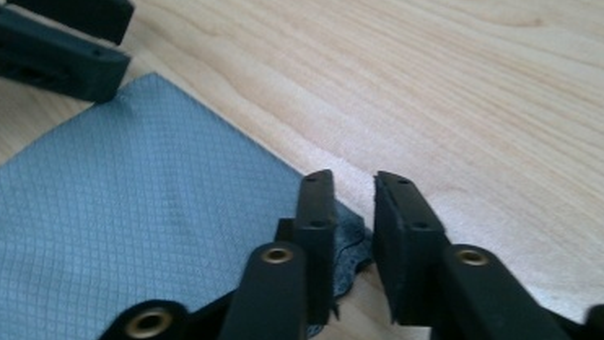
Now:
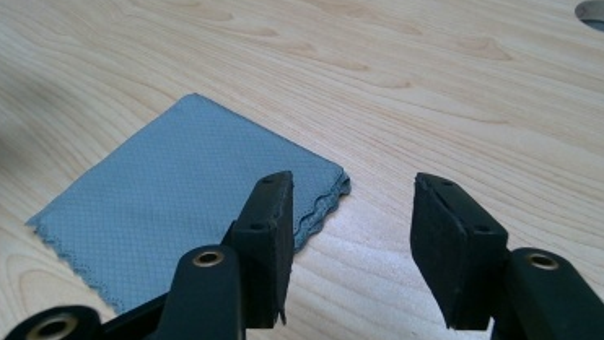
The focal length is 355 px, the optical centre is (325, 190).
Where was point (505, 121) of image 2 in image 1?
out of view
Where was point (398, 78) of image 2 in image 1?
[522, 12]
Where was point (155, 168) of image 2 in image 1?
[175, 129]
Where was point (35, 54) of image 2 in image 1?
out of view
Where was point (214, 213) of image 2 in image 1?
[258, 204]
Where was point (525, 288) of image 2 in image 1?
on the gripper
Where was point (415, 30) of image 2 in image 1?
out of view
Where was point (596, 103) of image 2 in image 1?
out of view
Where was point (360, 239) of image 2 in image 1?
hidden
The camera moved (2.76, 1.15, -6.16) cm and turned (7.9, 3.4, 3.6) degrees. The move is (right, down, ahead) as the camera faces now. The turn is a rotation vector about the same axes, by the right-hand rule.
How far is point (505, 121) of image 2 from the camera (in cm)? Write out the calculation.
Same point in image 1: out of view, so can't triangulate
Estimated depth ≈ 21.2 cm
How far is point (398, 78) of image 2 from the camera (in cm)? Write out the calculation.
Same point in image 1: (522, 12)
Lens distortion: small
Corrected for the turn = (522, 12) rotated by (-7.9, -3.4, -3.6) degrees = (476, 64)
Shift in x = 476 - 398 = 78 px
Pixels from centre = 476 - 325 = 151 px
Depth = (focal length × move right - pixels from centre × move ahead) / shift = (355 × 2.76 - 151 × (-6.16)) / 78 = (979.8 - (-930.16)) / 78 = 1909.96 / 78 = 24.5 cm
